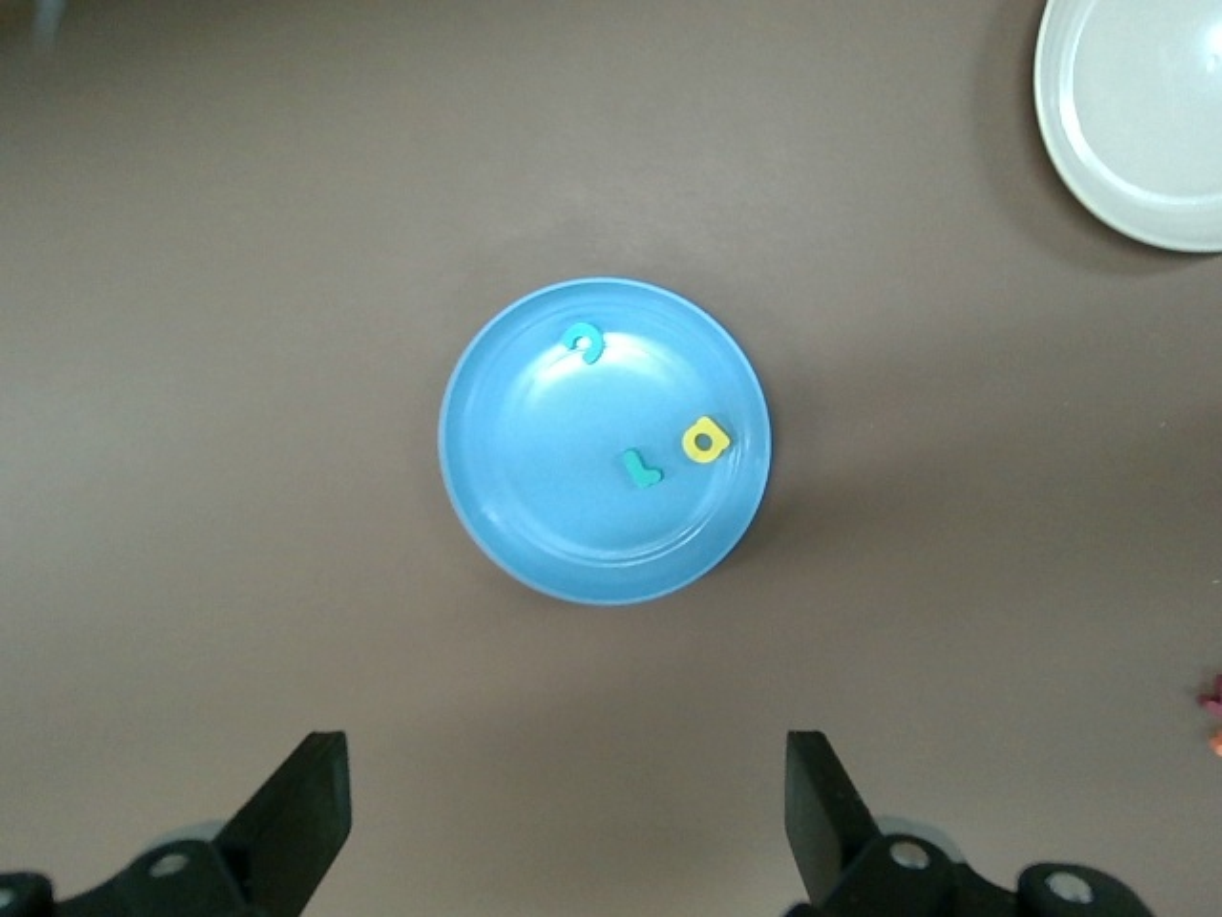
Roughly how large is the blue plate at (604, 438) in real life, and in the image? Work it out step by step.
Physical span ≈ 19.8 cm
Edges: (440, 441), (770, 441)
Apparent span = 770 − 440 = 330 px
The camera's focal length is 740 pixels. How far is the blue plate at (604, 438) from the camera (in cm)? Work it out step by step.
Distance = focal length × physical span / apparent span = 740 × 19.8 / 330 = 44.4 cm
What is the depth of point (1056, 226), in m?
0.41
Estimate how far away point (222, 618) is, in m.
0.51
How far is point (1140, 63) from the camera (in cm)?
39.0
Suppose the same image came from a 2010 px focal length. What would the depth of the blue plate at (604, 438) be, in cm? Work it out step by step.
Distance = focal length × physical span / apparent span = 2010 × 19.8 / 330 = 120.6 cm
